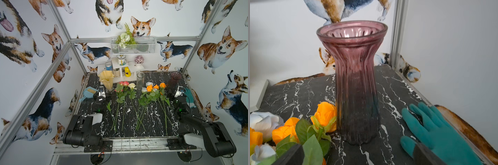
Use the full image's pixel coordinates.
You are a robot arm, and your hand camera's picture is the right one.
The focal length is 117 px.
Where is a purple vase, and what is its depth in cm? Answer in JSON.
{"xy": [355, 85], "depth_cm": 18.3}
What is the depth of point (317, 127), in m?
0.246
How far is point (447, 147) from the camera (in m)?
0.225
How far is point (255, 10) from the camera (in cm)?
35.3
